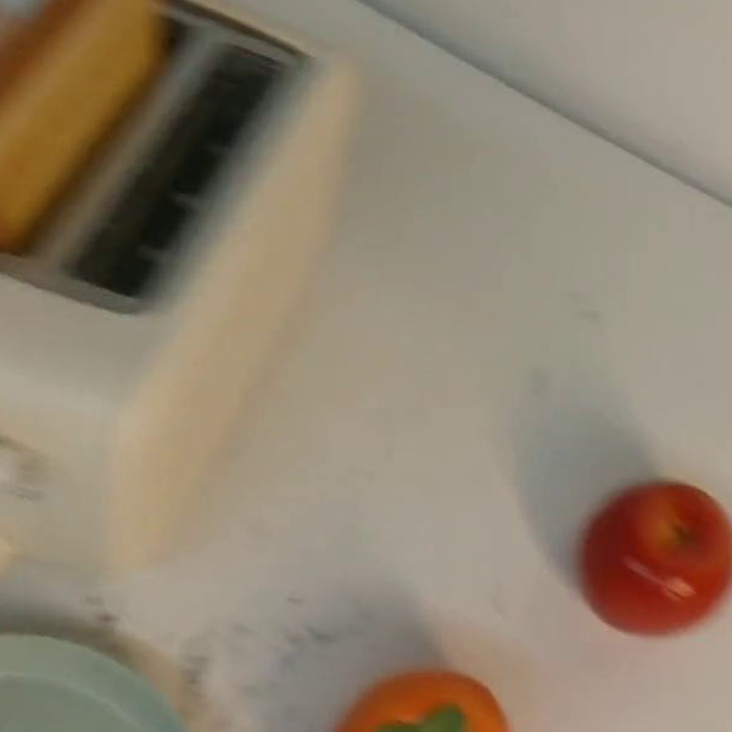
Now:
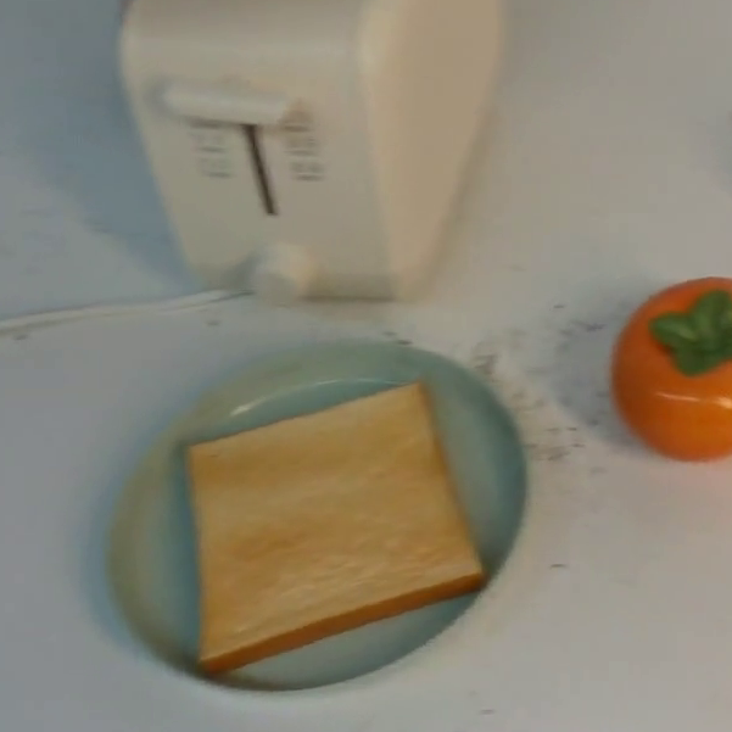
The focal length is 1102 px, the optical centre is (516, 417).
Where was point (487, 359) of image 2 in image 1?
[198, 663]
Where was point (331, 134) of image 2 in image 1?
[63, 480]
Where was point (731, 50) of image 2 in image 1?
[542, 279]
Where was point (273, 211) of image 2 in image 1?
out of view
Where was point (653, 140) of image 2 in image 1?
[438, 386]
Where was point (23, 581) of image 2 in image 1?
out of view
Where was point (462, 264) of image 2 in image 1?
[197, 516]
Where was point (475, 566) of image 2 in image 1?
out of view
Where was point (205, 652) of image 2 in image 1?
out of view
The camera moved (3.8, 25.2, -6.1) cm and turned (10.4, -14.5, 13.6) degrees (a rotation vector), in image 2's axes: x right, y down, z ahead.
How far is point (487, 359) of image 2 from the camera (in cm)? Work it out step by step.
In image 1: (198, 663)
Lens distortion: small
Corrected for the turn = (198, 663) rotated by (-10.4, 14.5, -13.6) degrees = (565, 909)
Parallax in y = 909 - 359 = 550 px
Pixels from centre = 909 - 417 = 492 px
Depth = (focal length * move down - pixels from centre * move ahead) / parallax = (1102 * 25.2 - 492 * (-6.1)) / 550 = (27770.4 - (-3001.2)) / 550 = 30771.6 / 550 = 55.9 cm
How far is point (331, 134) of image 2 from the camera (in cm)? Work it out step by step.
In image 1: (63, 480)
Lens distortion: small
Corrected for the turn = (63, 480) rotated by (-10.4, 14.5, -13.6) degrees = (402, 744)
Parallax in y = 744 - 134 = 610 px
Pixels from centre = 744 - 417 = 327 px
Depth = (focal length * move down - pixels from centre * move ahead) / parallax = (1102 * 25.2 - 327 * (-6.1)) / 610 = (27770.4 - (-1994.7)) / 610 = 29765.1 / 610 = 48.8 cm
